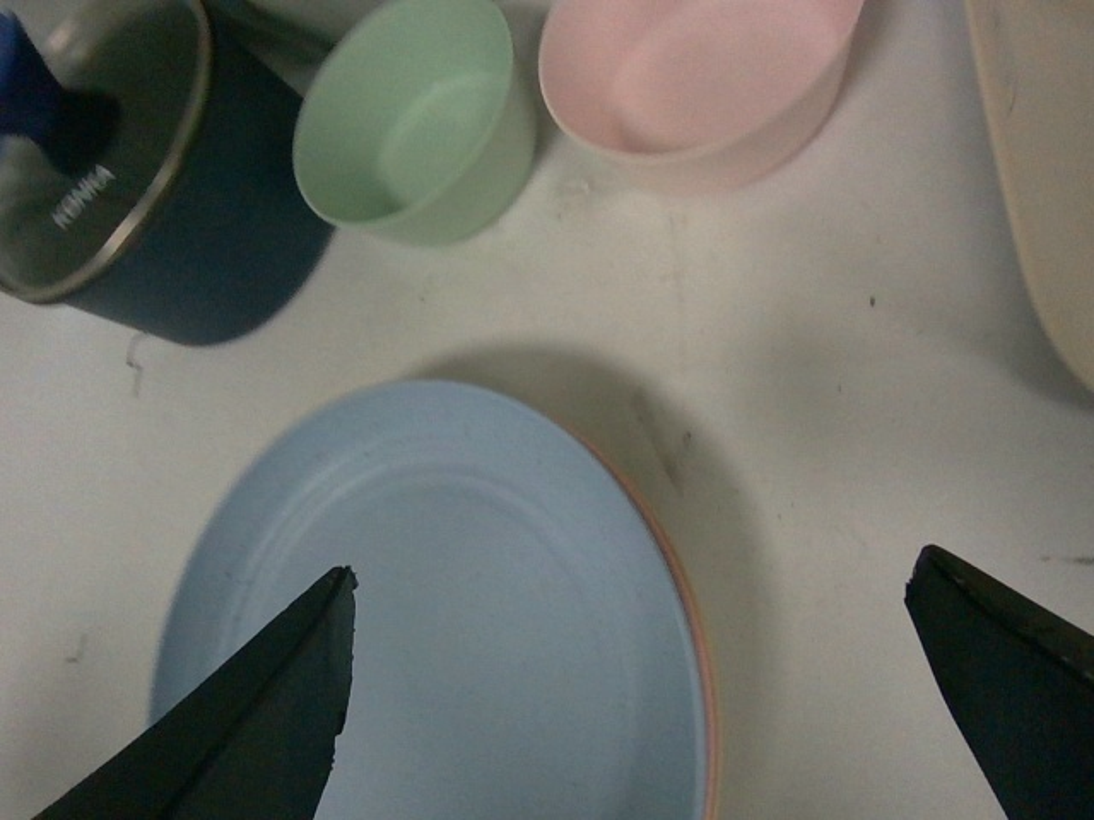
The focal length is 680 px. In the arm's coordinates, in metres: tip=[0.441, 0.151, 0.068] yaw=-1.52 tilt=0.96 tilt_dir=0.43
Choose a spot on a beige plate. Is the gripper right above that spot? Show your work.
Beige plate: pixel (1031, 43)
Spot straight below the gripper: (770, 620)
Offset right in the picture ≈ 0.101 m
Offset up in the picture ≈ 0.177 m
Picture right, in the arm's axes = (cos(yaw), sin(yaw)) = (cos(-1.52), sin(-1.52)) = (0.051, -0.999)
Picture up, in the arm's axes = (-sin(yaw), cos(yaw)) = (0.999, 0.051)
Move = offset right × picture right + offset up × picture up = 0.101 × (0.051, -0.999) + 0.177 × (0.999, 0.051) = (0.182, -0.092) m
New position = tip + move = (0.441, 0.151) + (0.182, -0.092) = (0.623, 0.059) m
Distance to move = √(0.182² + (-0.092)²) = 0.204 m
Lined up (within 0.02 m)? 0.204 ≥ 0.02, so no
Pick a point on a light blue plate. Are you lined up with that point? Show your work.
Light blue plate: pixel (530, 682)
Spot straight below the gripper: (770, 620)
Offset right in the picture ≈ -0.081 m
Offset up in the picture ≈ -0.021 m
Picture right, in the arm's axes = (cos(yaw), sin(yaw)) = (cos(-1.52), sin(-1.52)) = (0.051, -0.999)
Picture up, in the arm's axes = (-sin(yaw), cos(yaw)) = (0.999, 0.051)
Move = offset right × picture right + offset up × picture up = -0.081 × (0.051, -0.999) + (-0.021) × (0.999, 0.051) = (-0.025, 0.080) m
New position = tip + move = (0.441, 0.151) + (-0.025, 0.080) = (0.416, 0.231) m
Distance to move = √((-0.025)² + 0.080²) = 0.084 m
Lined up (within 0.02 m)? 0.084 ≥ 0.02, so no
